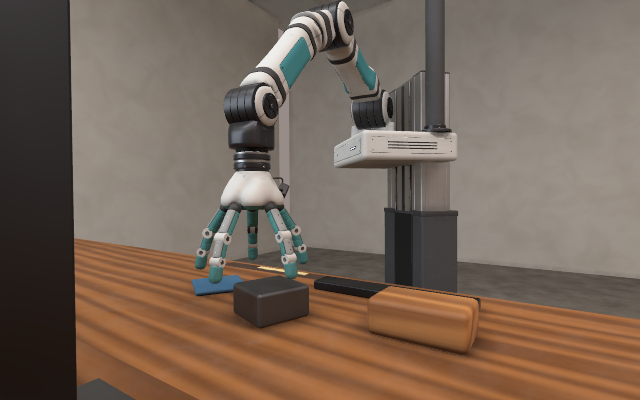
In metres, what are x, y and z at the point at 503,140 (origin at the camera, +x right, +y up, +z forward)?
(2.435, 0.790, 4.572)

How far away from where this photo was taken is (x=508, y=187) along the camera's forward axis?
455.0cm

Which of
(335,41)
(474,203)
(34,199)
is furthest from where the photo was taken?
(474,203)

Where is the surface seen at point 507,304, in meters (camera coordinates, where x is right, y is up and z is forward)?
(0.320, -0.178, 0.588)

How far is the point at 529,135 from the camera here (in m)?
4.410

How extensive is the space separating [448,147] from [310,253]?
4.853 m

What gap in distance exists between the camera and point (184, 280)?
76.9cm

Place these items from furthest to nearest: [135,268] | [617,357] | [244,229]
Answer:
[244,229]
[135,268]
[617,357]

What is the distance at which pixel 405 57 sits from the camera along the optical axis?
5283 millimetres

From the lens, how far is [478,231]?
15.614 feet

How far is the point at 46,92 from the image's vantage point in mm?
173

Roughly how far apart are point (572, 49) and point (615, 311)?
10.177 ft

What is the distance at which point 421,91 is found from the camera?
1.028 meters

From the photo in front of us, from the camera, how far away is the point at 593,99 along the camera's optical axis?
4051 mm

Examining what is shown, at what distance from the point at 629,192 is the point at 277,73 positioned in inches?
191.64

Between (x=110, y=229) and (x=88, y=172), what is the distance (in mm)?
631

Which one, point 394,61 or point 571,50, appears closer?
point 571,50

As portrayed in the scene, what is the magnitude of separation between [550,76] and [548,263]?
91.74 inches

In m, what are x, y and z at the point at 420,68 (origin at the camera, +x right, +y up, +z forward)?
(1.505, 1.969, 5.160)

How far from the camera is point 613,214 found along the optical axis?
3970mm

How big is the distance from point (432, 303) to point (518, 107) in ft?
16.057

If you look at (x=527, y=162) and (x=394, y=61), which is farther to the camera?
(x=394, y=61)

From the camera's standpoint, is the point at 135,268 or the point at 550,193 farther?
the point at 550,193
